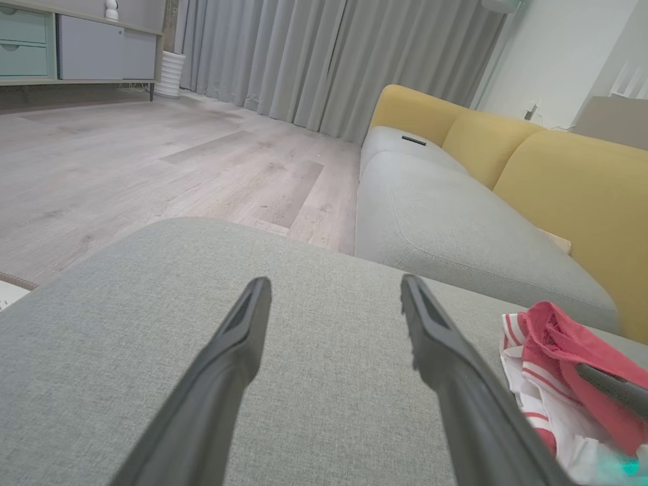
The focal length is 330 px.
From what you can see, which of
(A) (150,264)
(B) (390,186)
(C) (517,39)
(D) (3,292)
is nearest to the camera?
(A) (150,264)

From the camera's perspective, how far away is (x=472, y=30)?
316.0 centimetres

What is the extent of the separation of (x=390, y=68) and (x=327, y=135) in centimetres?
91.2

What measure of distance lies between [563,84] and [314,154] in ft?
5.435

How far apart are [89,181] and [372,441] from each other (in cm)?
139.6

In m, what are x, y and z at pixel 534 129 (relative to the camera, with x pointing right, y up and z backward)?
(1.012, 0.547, -1.557)

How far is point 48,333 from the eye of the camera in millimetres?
236

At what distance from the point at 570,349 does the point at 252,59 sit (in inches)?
153.01

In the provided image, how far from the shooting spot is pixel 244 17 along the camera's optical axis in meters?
3.322

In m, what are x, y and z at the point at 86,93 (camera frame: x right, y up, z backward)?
(-1.656, 1.046, -2.333)

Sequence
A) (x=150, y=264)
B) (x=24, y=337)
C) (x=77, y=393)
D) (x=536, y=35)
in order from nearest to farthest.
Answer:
(x=77, y=393), (x=24, y=337), (x=150, y=264), (x=536, y=35)

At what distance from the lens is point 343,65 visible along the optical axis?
11.174 feet

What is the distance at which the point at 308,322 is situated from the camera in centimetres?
30.5

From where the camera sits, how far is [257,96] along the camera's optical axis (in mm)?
3605

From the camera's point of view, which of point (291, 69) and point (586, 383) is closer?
point (586, 383)

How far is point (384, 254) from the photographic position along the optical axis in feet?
2.361

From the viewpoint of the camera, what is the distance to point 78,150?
4.735ft

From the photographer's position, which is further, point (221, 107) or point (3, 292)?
point (221, 107)

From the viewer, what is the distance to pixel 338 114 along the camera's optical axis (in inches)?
141.74

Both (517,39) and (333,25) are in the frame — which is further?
(333,25)

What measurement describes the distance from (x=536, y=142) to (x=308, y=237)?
106.0 cm

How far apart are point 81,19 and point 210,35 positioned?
1.881m

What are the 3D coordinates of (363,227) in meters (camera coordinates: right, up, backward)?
(0.120, 0.046, -1.005)
